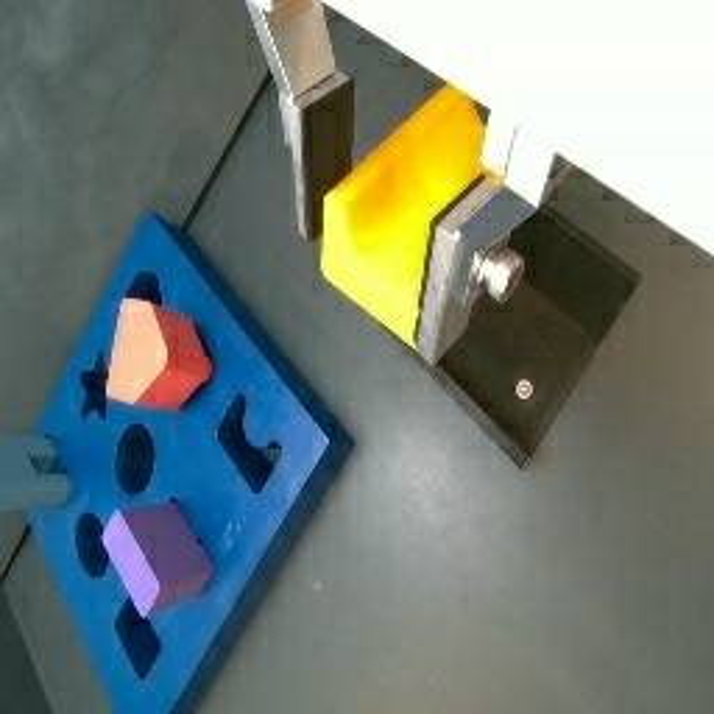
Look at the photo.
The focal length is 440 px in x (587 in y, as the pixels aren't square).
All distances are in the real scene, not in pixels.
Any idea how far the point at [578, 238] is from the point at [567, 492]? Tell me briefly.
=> Close to 0.120 meters.
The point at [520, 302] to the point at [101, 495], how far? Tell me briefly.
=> Looks like 0.344 meters.
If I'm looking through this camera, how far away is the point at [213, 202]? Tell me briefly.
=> 0.412 meters.
